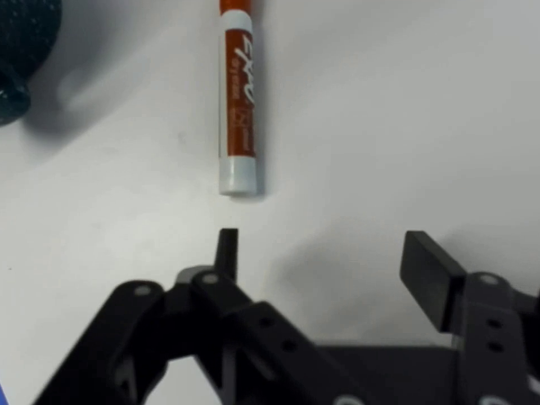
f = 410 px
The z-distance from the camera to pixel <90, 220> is 22.3 cm.
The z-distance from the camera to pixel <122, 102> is 22.8 cm.
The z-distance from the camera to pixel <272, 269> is 20.3 cm.
